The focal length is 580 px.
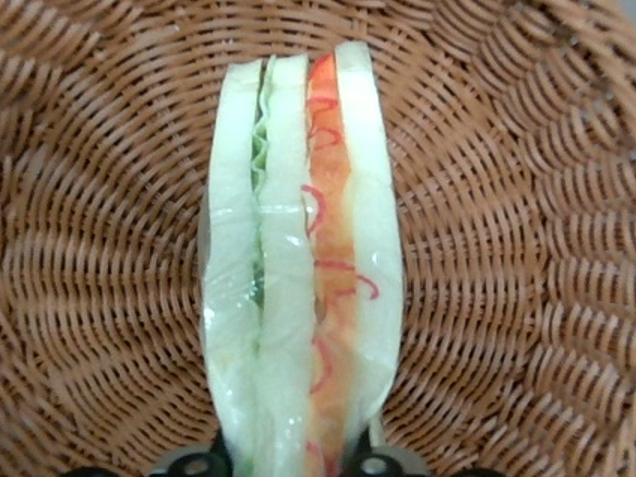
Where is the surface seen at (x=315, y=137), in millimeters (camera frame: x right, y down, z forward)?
(0, -27, 157)

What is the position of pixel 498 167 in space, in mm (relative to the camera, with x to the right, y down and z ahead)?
(70, -28, 222)

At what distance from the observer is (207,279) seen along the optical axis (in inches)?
5.75

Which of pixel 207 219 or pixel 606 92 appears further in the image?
pixel 606 92

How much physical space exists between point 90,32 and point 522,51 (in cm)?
15.3

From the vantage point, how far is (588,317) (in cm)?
21.3

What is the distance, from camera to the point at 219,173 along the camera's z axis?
15.5 cm

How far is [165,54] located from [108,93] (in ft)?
0.09

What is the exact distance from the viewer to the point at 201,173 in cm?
22.8

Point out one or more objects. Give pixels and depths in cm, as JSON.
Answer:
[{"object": "sandwich", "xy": [300, 303], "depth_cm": 14.2}]

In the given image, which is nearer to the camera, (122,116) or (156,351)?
(122,116)

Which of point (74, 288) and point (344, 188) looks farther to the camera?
point (74, 288)

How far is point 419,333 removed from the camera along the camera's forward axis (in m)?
0.24

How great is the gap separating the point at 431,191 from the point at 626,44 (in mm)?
82

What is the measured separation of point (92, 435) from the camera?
0.25 meters

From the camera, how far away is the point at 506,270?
0.23 m

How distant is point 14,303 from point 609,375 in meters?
0.23

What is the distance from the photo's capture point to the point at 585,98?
18.4cm
